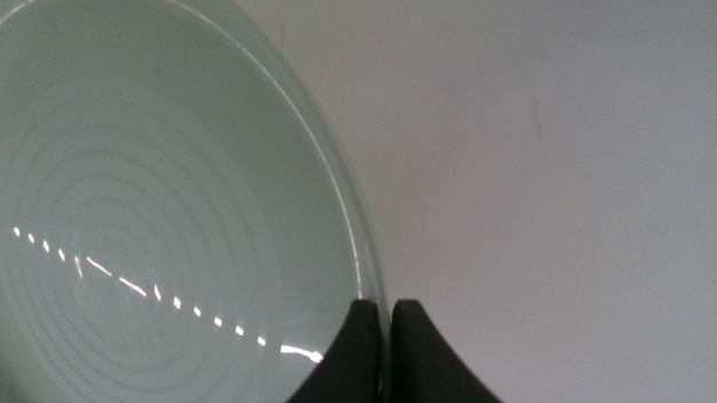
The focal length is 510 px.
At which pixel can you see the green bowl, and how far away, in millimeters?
(152, 212), 148 millimeters

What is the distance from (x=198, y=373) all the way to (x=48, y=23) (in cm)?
10.8

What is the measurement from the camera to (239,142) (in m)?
0.137

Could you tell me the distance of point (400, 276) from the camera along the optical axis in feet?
0.716

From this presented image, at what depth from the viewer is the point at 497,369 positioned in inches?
8.20

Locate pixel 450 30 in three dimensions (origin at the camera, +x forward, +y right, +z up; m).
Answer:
(0.211, 0.038, 0.070)

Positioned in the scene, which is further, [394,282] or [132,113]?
[394,282]

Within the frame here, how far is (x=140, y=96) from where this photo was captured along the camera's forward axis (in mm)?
141

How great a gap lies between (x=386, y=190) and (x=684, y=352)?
0.125 metres

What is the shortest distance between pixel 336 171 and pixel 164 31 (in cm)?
10.3

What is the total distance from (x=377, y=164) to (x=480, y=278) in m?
0.063

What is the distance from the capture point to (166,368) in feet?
0.523

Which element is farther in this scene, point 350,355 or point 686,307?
point 686,307

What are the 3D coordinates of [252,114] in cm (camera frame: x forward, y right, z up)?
(13.5, -2.8, 2.3)

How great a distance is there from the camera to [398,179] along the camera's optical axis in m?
0.217

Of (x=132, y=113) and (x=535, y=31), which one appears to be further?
(x=535, y=31)

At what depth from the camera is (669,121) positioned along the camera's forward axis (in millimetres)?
187

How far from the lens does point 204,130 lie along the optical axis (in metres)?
0.138
